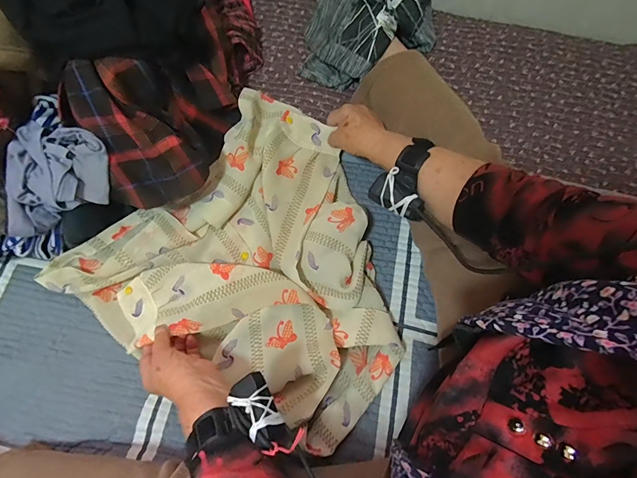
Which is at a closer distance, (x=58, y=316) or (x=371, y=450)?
(x=371, y=450)

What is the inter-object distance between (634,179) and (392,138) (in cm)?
41.1

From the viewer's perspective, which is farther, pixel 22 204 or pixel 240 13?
pixel 240 13

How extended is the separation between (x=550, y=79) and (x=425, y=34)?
231 millimetres

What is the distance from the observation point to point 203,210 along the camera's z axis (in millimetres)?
555

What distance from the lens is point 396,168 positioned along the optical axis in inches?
17.69

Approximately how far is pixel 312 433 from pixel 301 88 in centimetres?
56.9

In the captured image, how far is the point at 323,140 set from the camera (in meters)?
0.588

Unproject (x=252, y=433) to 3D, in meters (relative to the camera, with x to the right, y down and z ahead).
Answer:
(-0.065, 0.193, 0.342)

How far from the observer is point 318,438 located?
459mm

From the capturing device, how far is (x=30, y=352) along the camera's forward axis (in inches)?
20.61

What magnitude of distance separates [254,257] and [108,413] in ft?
0.985

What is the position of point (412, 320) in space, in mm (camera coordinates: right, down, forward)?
(141, 123, 520)

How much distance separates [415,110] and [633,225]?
0.346 meters

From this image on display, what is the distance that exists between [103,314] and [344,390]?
0.379 meters

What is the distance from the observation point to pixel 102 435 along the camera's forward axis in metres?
0.483

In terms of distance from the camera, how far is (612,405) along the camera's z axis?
0.190 m

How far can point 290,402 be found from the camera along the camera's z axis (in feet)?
1.519

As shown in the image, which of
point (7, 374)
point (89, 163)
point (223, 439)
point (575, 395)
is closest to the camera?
point (575, 395)

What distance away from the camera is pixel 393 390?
49.0 cm

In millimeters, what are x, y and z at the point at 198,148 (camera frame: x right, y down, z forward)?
(-177, -134, 509)

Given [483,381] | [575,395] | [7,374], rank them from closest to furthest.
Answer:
[575,395] → [483,381] → [7,374]

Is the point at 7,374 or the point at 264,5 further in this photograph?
the point at 264,5
